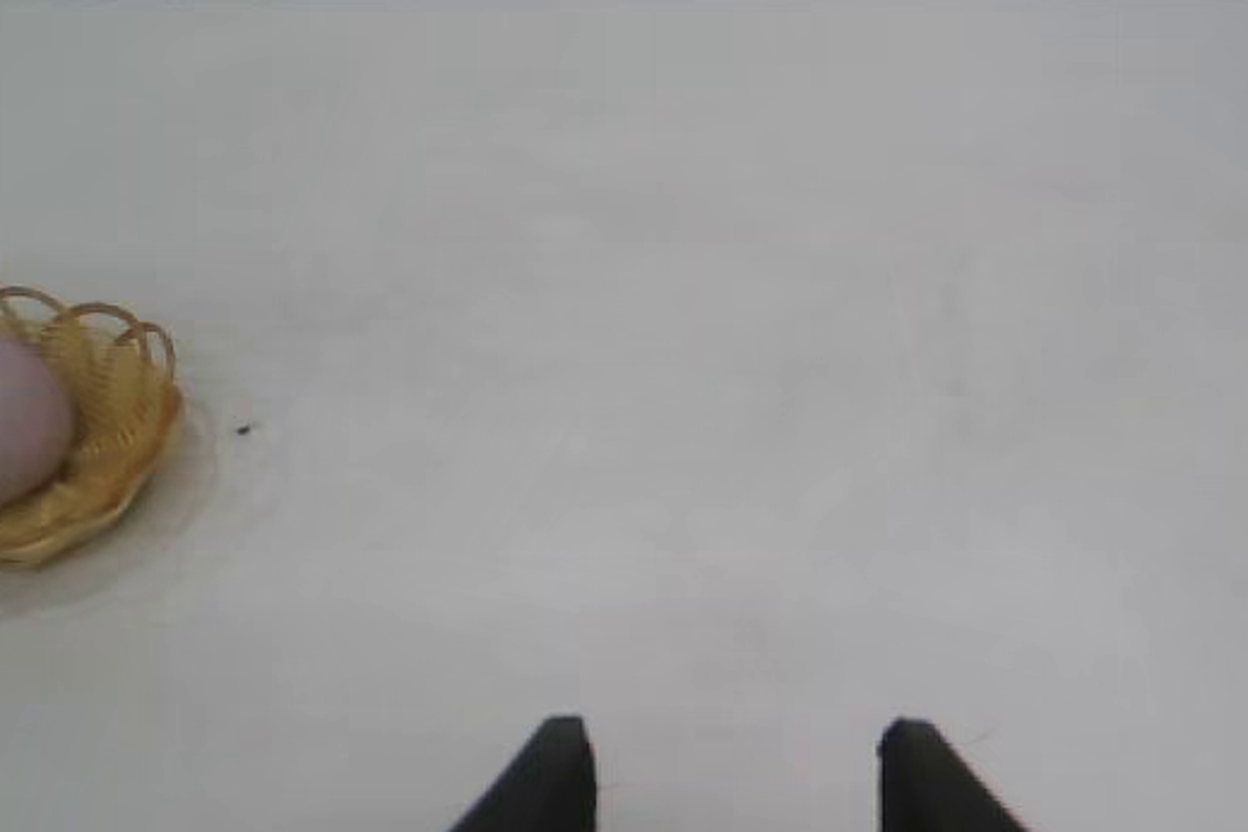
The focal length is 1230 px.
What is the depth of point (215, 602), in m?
0.369
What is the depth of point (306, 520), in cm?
38.8
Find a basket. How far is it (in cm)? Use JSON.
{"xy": [116, 417], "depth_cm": 39.1}
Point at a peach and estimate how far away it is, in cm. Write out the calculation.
Location: (6, 412)
Opposite edges: (19, 340), (19, 496)
Apparent span = 496 − 340 = 156 px
True span ≈ 4.9 cm
Depth = focal length × true span ÷ apparent span = 1230 × 4.9 ÷ 156 = 38.6 cm
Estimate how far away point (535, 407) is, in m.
0.415
